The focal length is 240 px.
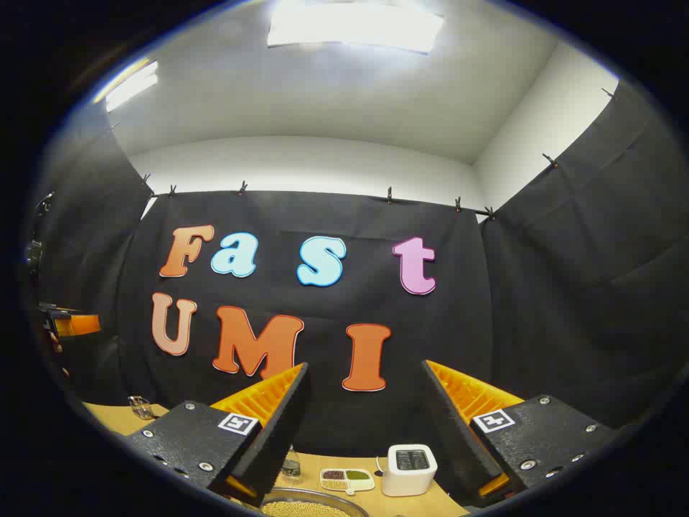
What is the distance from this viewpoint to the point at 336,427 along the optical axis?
0.656m

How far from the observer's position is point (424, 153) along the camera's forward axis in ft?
6.632

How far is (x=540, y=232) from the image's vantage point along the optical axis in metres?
0.596

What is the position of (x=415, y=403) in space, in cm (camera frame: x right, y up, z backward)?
(26.6, -64.4, -70.0)

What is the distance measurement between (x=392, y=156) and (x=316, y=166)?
75.6 cm

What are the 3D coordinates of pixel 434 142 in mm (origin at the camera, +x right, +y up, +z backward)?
(841, 1284, -1834)

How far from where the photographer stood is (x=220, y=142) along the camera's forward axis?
1.700 meters

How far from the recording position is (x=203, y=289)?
76.2cm

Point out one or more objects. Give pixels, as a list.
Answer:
- glass [291, 467]
- white boxy appliance [409, 468]

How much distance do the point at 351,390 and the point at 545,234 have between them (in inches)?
37.86

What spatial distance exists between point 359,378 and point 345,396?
0.100 meters

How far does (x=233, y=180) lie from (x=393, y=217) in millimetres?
1394

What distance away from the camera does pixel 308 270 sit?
855 mm

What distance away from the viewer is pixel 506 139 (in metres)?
1.275

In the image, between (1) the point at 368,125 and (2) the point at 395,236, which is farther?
(1) the point at 368,125

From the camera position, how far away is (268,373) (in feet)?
2.358

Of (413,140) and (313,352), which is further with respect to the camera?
(413,140)

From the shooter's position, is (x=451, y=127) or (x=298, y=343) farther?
(x=451, y=127)
